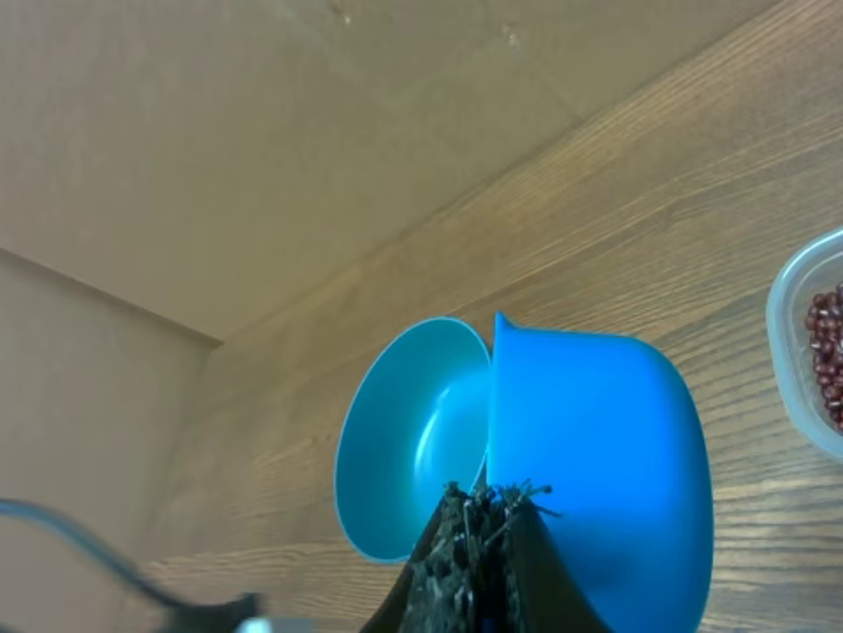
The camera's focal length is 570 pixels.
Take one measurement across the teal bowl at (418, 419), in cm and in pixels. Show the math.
Physical size ≈ 16.7 cm
Edges: (380, 562), (449, 318)
Size in pixels = √((449 - 380)² + (562 - 318)²) = 254 px
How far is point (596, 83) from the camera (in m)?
0.53
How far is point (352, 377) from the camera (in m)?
0.67
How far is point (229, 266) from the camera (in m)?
0.82
